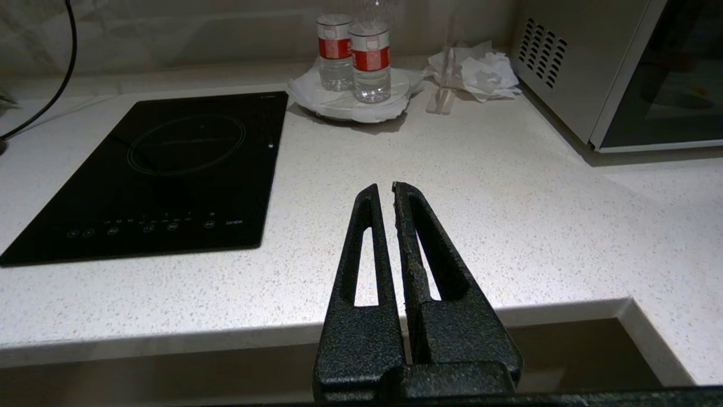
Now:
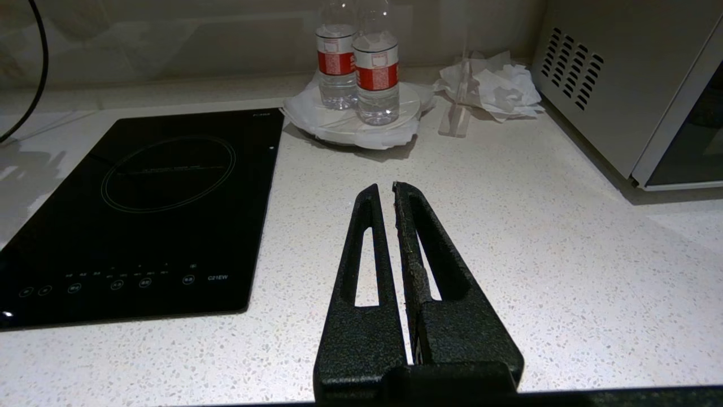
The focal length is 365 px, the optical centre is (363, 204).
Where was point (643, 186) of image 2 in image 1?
[598, 149]
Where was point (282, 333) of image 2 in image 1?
[290, 262]
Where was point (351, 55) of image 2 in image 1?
[348, 41]
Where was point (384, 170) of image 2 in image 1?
[377, 141]
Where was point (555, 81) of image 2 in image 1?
[530, 65]
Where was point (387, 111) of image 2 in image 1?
[380, 89]
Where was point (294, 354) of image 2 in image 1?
[301, 277]
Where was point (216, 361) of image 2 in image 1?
[236, 283]
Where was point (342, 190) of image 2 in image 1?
[340, 156]
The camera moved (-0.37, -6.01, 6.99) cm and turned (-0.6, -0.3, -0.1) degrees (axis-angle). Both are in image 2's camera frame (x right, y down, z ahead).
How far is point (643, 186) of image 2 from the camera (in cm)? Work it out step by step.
Match in image 1: (598, 149)
Lens distortion: small
Without the rotation = (598, 149) rotated by (0.6, 0.3, 0.1) degrees = (601, 145)
Parallax in x = 601 - 643 = -42 px
Pixels from centre = 601 - 363 = 238 px
Depth = (focal length · move right - pixels from centre · move ahead) / parallax = (365 · (-0.37) - 238 · 6.99) / (-42) = (-135.05 - 1663.62) / (-42) = -1798.67 / (-42) = 42.8 cm
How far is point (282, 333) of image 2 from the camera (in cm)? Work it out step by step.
Match in image 1: (290, 262)
Lens distortion: small
Without the rotation = (290, 262) rotated by (0.6, 0.3, 0.1) degrees = (292, 258)
Parallax in y = 258 - 333 = -75 px
Pixels from centre = 258 - 204 = 54 px
Depth = (focal length · move down - pixels from centre · move ahead) / parallax = (365 · (-6.01) - 54 · 6.99) / (-75) = (-2193.65 - 377.46) / (-75) = -2571.11 / (-75) = 34.3 cm
